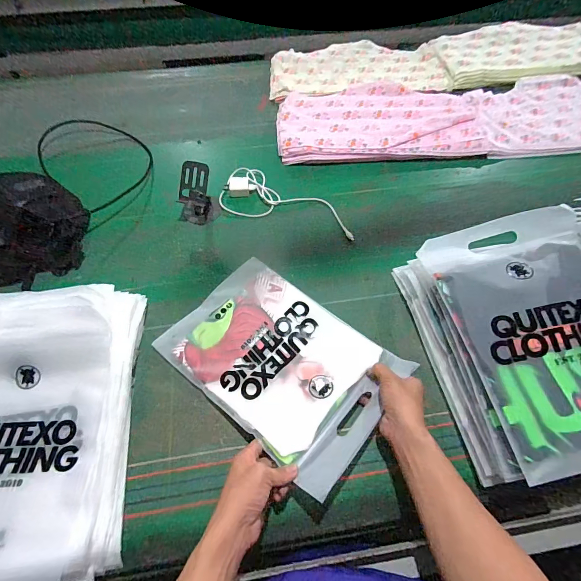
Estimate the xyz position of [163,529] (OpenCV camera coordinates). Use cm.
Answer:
(-17.3, 32.4, 47.4)

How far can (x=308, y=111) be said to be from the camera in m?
0.877

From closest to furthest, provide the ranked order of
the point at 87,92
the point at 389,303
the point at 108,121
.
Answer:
the point at 389,303
the point at 108,121
the point at 87,92

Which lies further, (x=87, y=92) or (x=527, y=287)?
(x=87, y=92)

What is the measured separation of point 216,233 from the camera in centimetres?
72.0

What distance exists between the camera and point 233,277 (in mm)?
661

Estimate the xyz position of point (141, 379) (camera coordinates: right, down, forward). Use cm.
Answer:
(-23.9, 14.3, 56.1)

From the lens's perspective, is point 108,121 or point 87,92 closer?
point 108,121

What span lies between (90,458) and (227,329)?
262 millimetres

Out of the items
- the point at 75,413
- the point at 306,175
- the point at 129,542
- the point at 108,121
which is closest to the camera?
the point at 129,542

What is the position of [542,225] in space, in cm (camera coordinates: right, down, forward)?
(39.7, -10.3, 55.1)

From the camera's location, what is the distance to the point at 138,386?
1.824ft

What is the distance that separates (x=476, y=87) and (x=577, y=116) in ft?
0.839

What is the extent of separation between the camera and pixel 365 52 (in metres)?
1.060

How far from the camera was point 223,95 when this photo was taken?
3.239 feet

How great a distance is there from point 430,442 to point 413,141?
2.194ft

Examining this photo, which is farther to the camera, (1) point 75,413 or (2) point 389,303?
(2) point 389,303

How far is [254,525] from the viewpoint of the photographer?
39.9 centimetres

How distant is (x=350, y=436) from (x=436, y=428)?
152 millimetres

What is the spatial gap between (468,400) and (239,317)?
0.374m

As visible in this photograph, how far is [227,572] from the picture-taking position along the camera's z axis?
14.53 inches

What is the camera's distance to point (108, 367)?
0.531m

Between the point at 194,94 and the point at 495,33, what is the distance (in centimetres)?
93.8
